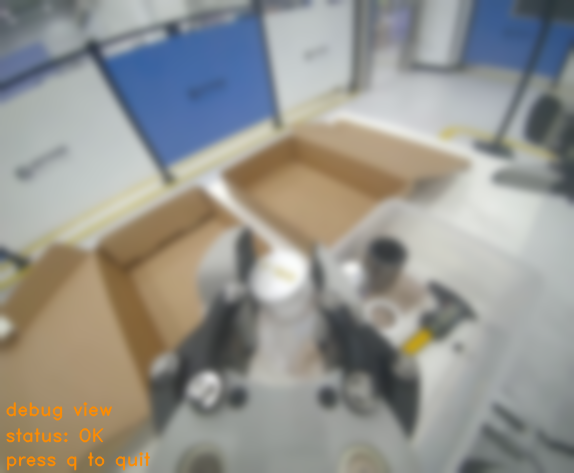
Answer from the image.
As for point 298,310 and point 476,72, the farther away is point 476,72.
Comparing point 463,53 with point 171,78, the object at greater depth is point 463,53.
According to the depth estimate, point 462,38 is 2.85 m from the camera.
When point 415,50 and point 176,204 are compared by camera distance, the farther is point 415,50.
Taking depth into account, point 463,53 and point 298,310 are 5.09 m apart.
